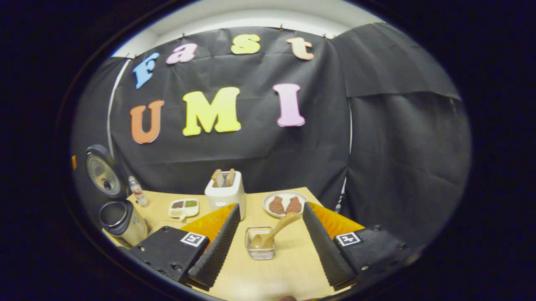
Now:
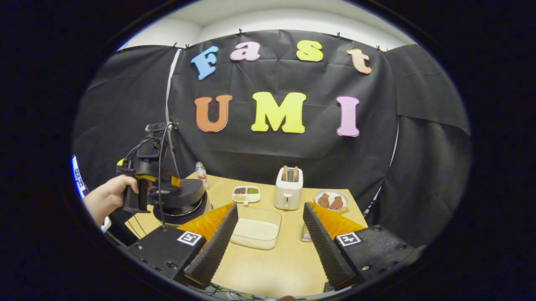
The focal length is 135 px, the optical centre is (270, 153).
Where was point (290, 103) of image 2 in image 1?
[222, 99]
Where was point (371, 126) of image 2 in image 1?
[319, 112]
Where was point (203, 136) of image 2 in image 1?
[140, 149]
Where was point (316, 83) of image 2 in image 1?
[250, 75]
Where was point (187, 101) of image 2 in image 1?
[124, 113]
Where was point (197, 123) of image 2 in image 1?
[132, 135]
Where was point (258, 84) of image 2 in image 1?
[189, 85]
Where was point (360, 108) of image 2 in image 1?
[302, 94]
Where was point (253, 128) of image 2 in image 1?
[184, 132]
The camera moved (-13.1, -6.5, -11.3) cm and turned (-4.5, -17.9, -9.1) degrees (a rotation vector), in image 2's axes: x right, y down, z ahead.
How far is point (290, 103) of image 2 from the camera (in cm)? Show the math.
Same point in image 1: (222, 99)
Lens distortion: too large to triangulate
Depth by eye: about 83.0 cm
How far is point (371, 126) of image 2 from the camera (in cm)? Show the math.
Same point in image 1: (319, 112)
Lens distortion: too large to triangulate
Depth by eye: about 73.1 cm
